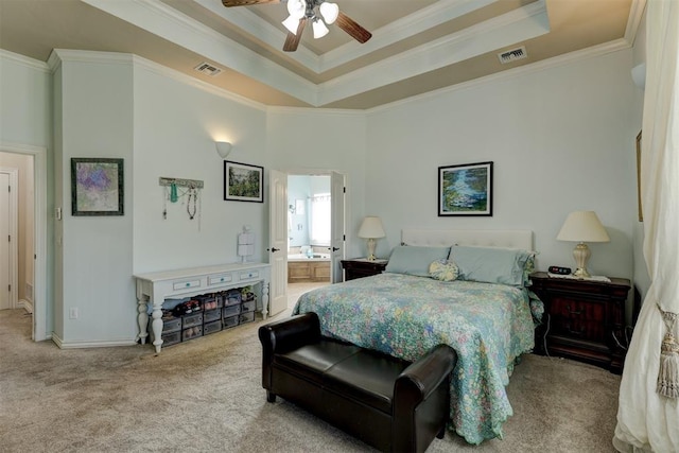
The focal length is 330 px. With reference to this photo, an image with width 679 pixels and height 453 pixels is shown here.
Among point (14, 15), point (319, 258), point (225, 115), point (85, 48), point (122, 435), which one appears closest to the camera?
point (122, 435)

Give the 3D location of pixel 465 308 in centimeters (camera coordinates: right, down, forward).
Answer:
(86, 56, 228)

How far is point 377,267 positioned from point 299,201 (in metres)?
4.51

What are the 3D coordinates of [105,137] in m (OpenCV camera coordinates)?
(-2.45, -0.93, 3.49)

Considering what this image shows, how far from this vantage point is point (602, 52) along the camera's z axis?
10.8 ft

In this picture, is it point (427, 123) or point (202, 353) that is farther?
point (427, 123)

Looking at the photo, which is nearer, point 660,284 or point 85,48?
point 660,284

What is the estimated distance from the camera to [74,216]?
344 centimetres

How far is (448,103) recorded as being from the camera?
433 centimetres

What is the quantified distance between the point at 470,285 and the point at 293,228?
5.86m

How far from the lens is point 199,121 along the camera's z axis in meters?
4.16

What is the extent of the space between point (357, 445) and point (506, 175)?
3271 millimetres

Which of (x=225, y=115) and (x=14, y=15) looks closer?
(x=14, y=15)

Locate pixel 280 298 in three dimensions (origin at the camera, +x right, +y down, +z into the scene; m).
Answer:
(-0.86, 1.05, 4.84)

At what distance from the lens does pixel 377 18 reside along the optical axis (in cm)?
356

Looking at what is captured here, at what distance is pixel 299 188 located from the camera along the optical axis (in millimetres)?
8555

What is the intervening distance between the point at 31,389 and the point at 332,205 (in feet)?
12.0

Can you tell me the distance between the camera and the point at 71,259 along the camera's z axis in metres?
3.43

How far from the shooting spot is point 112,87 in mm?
3486

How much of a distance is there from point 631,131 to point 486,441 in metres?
3.13

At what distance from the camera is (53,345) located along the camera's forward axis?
3.50 m

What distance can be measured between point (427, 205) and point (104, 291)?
394cm

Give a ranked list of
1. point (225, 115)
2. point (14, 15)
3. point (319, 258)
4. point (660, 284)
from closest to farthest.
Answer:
1. point (660, 284)
2. point (14, 15)
3. point (225, 115)
4. point (319, 258)
